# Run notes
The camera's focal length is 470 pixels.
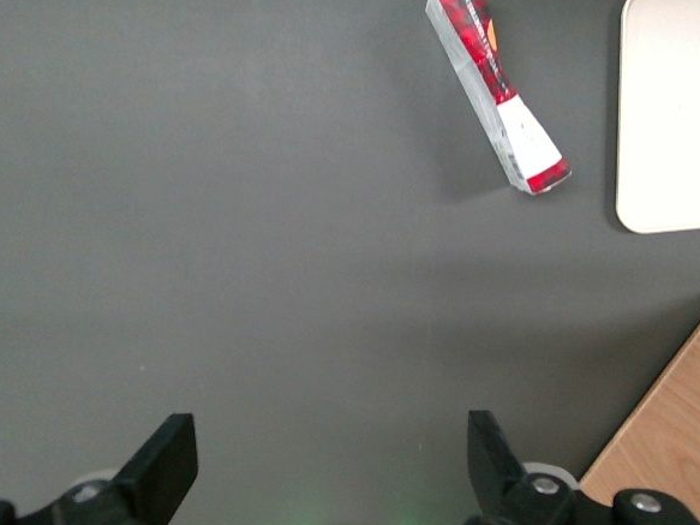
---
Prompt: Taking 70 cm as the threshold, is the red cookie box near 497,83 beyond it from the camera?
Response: nope

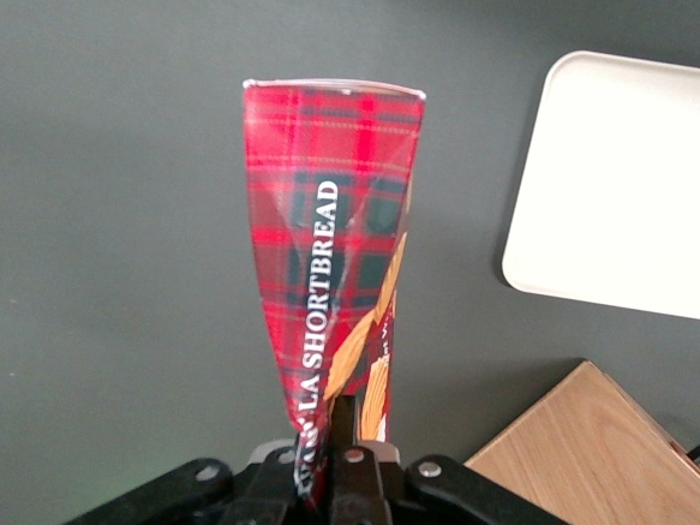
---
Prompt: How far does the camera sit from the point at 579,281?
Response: approx. 54.3 cm

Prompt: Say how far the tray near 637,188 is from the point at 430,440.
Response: approx. 40.2 cm

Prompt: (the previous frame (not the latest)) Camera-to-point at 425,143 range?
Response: approx. 53.0 cm

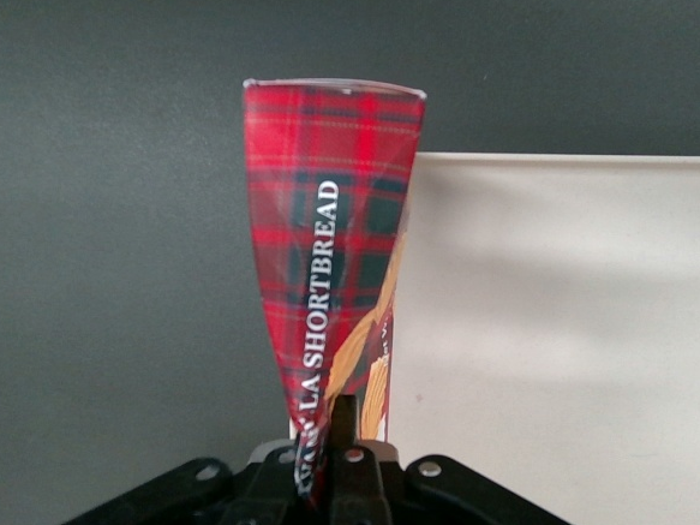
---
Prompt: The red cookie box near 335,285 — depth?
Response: approx. 10.4 cm

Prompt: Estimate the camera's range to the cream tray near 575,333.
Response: approx. 24.0 cm

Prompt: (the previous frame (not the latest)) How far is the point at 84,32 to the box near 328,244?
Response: approx. 56.7 cm

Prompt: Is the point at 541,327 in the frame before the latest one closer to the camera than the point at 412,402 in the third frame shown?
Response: nope

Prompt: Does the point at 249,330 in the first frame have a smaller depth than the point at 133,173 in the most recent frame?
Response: nope

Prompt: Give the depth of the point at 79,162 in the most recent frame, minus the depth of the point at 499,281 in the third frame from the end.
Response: -31.6 cm

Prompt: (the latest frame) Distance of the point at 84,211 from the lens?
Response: approx. 25.0 cm

